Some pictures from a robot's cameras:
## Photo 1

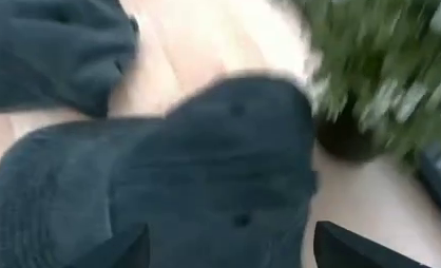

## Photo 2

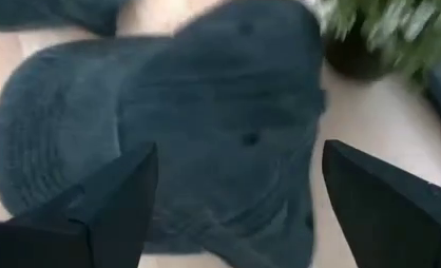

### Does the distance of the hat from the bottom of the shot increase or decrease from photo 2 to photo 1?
decrease

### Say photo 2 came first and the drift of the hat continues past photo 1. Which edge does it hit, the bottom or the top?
the bottom

